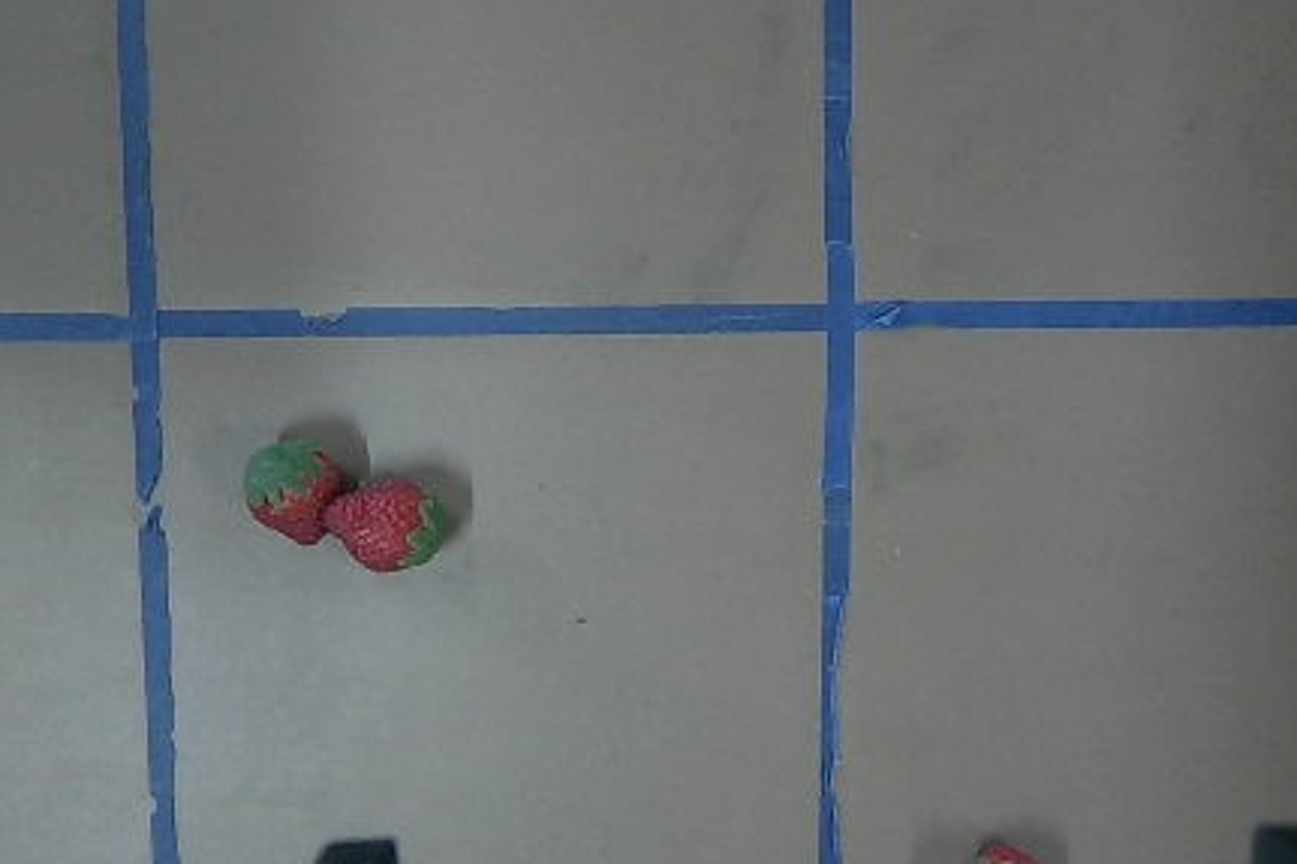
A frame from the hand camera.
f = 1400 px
required jaw opening for the strawberry @ (296, 480) (cm) = 3.0
